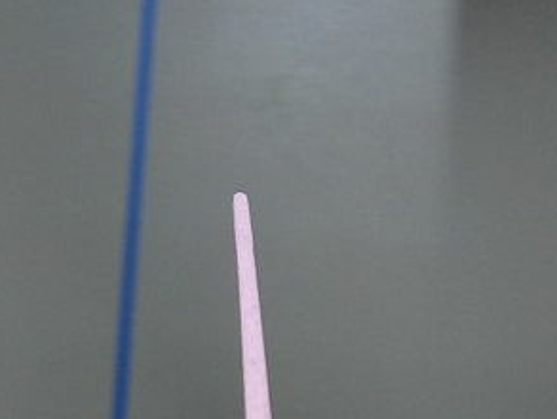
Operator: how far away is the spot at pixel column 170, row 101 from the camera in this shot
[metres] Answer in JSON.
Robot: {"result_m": 0.601}
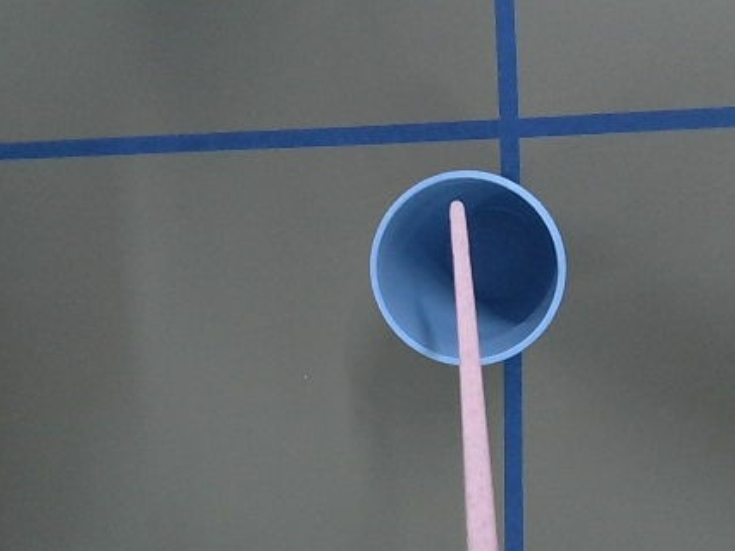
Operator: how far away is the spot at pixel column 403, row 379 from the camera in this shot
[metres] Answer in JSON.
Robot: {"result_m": 0.439}
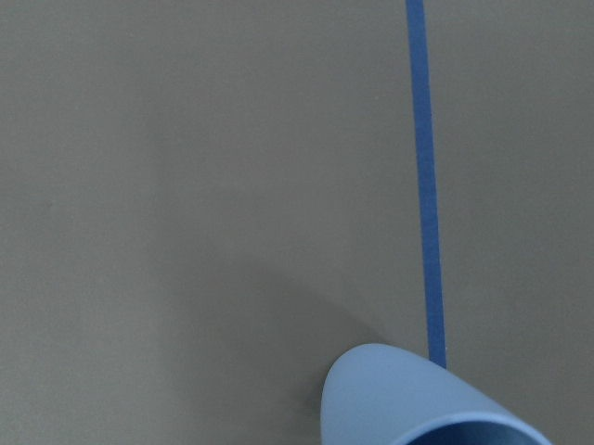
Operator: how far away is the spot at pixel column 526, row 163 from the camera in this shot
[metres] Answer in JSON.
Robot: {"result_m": 0.248}
